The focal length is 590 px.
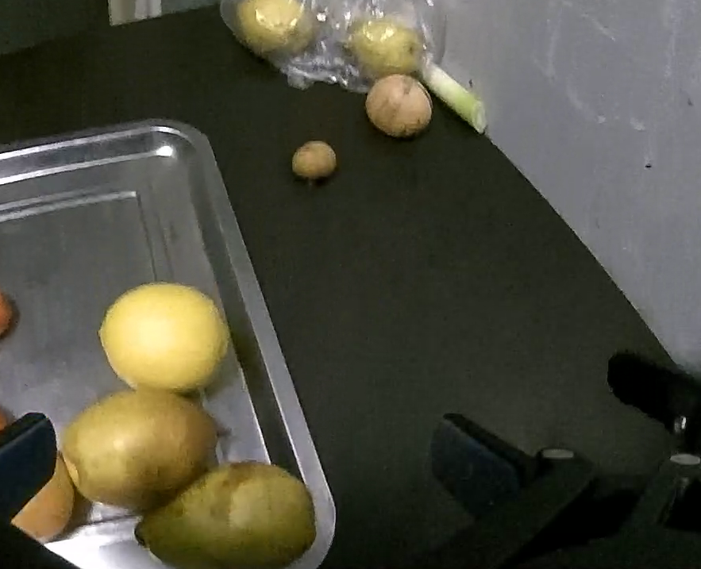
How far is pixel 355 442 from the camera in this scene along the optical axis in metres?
0.298

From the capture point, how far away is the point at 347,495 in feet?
0.922

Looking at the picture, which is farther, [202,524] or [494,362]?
[494,362]

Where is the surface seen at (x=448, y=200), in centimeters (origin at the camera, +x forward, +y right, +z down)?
(41.4, 7.1, -5.9)

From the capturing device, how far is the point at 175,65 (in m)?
0.438

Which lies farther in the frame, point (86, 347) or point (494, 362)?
point (494, 362)

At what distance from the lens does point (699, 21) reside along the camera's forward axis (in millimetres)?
280

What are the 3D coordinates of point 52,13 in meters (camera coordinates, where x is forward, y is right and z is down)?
(0.971, -0.574, -0.550)

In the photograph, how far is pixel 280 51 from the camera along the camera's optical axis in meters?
0.441

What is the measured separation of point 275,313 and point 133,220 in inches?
4.23

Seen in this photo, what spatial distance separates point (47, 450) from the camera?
0.392ft

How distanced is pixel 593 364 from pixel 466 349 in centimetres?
9.4

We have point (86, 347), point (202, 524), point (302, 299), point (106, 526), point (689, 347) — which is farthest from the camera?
point (689, 347)

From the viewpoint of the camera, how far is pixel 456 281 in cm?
37.4

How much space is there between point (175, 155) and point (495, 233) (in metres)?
0.227

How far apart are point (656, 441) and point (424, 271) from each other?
195 mm

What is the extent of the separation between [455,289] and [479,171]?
0.120 m

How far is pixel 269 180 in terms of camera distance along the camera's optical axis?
0.387 meters

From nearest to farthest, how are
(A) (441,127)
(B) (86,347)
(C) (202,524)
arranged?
1. (C) (202,524)
2. (B) (86,347)
3. (A) (441,127)

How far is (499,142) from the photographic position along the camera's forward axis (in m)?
0.462

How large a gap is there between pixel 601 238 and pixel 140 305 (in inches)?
12.93

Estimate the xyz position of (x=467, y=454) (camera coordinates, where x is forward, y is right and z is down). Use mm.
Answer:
(125, 27, 37)

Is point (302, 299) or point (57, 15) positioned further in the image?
point (57, 15)
